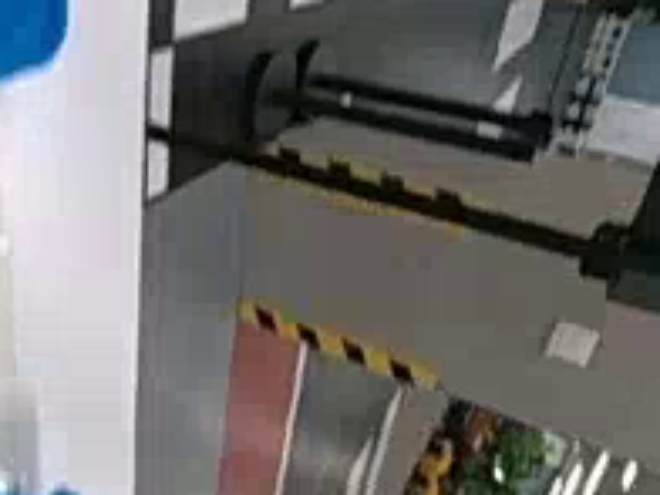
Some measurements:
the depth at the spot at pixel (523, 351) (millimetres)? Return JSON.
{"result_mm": 2479}

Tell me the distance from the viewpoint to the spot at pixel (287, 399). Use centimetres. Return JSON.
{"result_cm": 389.4}

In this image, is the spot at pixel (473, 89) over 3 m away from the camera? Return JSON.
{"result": true}

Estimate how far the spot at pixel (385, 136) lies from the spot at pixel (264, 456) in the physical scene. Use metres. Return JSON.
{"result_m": 1.918}

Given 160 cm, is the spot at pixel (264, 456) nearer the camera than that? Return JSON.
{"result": false}

